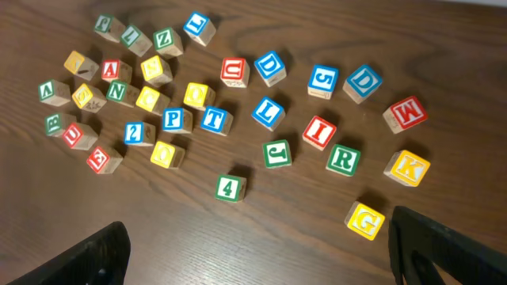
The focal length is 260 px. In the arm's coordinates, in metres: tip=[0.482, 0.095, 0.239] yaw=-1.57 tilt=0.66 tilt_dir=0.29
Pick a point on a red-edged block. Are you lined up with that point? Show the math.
Red-edged block: at (321, 130)
Where the gripper would land if lowered straight down: (291, 205)
Offset right in the picture ≈ 0.038 m
Offset up in the picture ≈ 0.088 m
Picture right, in the arm's axes = (cos(yaw), sin(yaw)) = (cos(-1.57), sin(-1.57)) = (0.001, -1.000)
Picture up, in the arm's axes = (-sin(yaw), cos(yaw)) = (1.000, 0.001)
Move = offset right × picture right + offset up × picture up = 0.038 × (0.001, -1.000) + 0.088 × (1.000, 0.001) = (0.088, -0.038) m
Goal = tip + move = (0.482, 0.095) + (0.088, -0.038) = (0.570, 0.057) m
Length of the move = √(0.088² + (-0.038)²) = 0.096 m
Lined up (within 0.02 m)? 0.096 ≥ 0.02, so no
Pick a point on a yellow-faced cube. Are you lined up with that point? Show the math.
Yellow-faced cube: at (365, 218)
Where the gripper would land if lowered straight down: (291, 205)
Offset right in the picture ≈ 0.081 m
Offset up in the picture ≈ -0.012 m
Picture right, in the arm's axes = (cos(yaw), sin(yaw)) = (cos(-1.57), sin(-1.57)) = (0.001, -1.000)
Picture up, in the arm's axes = (-sin(yaw), cos(yaw)) = (1.000, 0.001)
Move = offset right × picture right + offset up × picture up = 0.081 × (0.001, -1.000) + (-0.012) × (1.000, 0.001) = (-0.012, -0.081) m
Goal = tip + move = (0.482, 0.095) + (-0.012, -0.081) = (0.470, 0.014) m
Length of the move = √((-0.012)² + (-0.081)²) = 0.082 m
Lined up (within 0.02 m)? 0.082 ≥ 0.02, so no
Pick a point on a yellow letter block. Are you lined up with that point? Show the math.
Yellow letter block: at (407, 166)
Where the gripper would land if lowered straight down: (291, 205)
Offset right in the picture ≈ 0.127 m
Offset up in the picture ≈ 0.044 m
Picture right, in the arm's axes = (cos(yaw), sin(yaw)) = (cos(-1.57), sin(-1.57)) = (0.001, -1.000)
Picture up, in the arm's axes = (-sin(yaw), cos(yaw)) = (1.000, 0.001)
Move = offset right × picture right + offset up × picture up = 0.127 × (0.001, -1.000) + 0.044 × (1.000, 0.001) = (0.044, -0.127) m
Goal = tip + move = (0.482, 0.095) + (0.044, -0.127) = (0.526, -0.032) m
Length of the move = √(0.044² + (-0.127)²) = 0.134 m
Lined up (within 0.02 m)? 0.134 ≥ 0.02, so no
